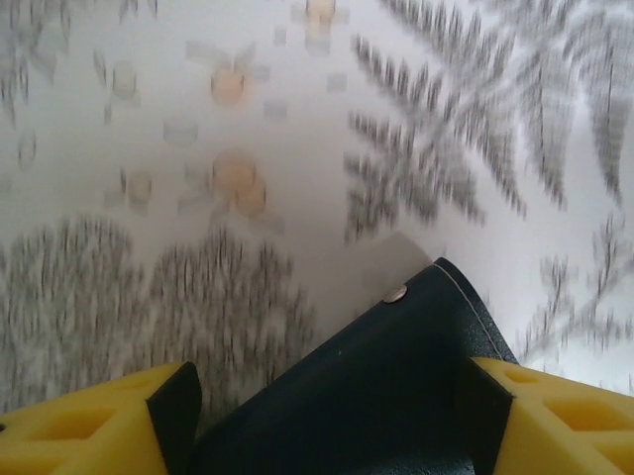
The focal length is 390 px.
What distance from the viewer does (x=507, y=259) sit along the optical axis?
109 millimetres

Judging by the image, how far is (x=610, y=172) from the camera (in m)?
0.112

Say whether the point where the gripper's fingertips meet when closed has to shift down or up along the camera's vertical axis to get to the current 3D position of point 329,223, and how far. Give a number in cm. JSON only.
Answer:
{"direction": "up", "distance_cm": 3.8}

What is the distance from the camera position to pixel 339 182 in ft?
0.343

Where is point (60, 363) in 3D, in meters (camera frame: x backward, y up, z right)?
(-0.098, -0.032, -0.067)

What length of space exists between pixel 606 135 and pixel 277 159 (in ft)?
0.315

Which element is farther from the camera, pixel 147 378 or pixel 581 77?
pixel 581 77

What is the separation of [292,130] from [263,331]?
5.4 cm

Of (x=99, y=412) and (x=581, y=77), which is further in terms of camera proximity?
(x=581, y=77)

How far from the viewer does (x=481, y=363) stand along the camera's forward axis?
85mm

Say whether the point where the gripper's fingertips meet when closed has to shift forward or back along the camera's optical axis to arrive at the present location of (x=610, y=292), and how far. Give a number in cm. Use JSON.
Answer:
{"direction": "forward", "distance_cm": 1.9}

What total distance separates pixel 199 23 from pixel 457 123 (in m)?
0.074

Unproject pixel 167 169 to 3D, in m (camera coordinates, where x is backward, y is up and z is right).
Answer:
(-0.100, 0.018, -0.040)

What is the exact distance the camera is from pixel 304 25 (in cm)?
10.3

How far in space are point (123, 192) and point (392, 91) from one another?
0.077 m

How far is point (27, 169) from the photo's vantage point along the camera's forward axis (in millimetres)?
97

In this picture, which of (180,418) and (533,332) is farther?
(533,332)

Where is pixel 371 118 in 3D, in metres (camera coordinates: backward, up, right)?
(-0.105, 0.033, 0.014)

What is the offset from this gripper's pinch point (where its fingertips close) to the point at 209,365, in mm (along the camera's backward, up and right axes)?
(-8, 1, -31)

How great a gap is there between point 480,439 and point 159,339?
8.0 centimetres

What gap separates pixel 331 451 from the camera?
0.302 ft

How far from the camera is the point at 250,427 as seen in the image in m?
0.092

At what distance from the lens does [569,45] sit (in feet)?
0.362

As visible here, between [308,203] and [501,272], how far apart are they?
0.191 feet

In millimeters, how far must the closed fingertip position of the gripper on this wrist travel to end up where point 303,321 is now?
17
